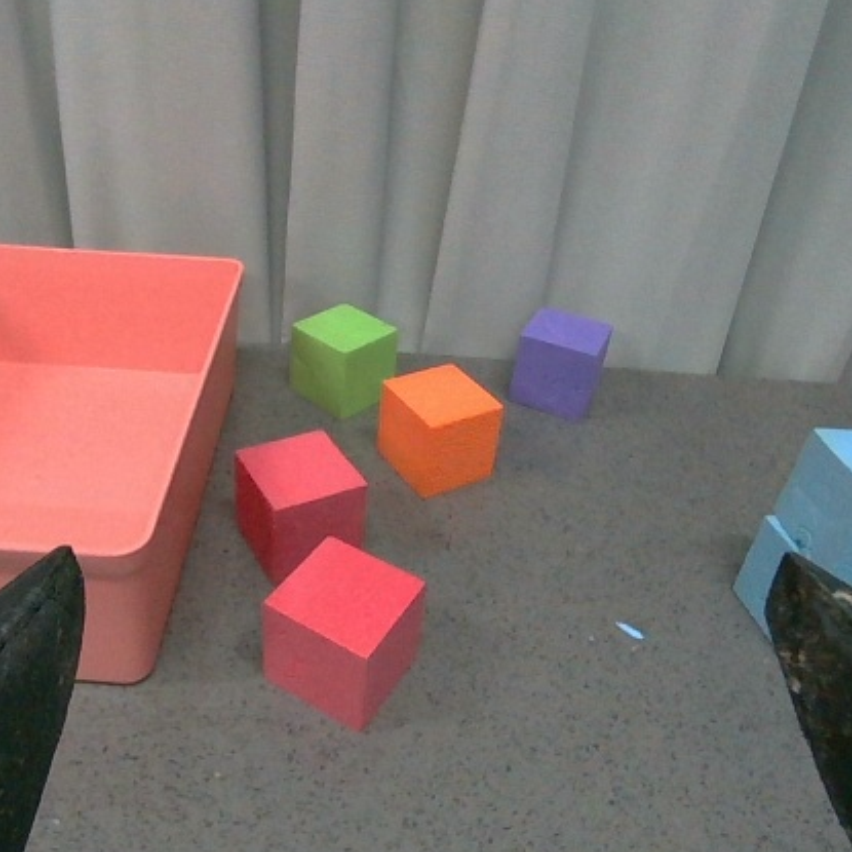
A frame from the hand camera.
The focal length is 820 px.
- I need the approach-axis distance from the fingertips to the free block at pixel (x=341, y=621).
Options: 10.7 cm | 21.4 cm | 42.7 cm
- 21.4 cm
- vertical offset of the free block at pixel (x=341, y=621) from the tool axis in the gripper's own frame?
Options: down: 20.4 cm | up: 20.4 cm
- down: 20.4 cm
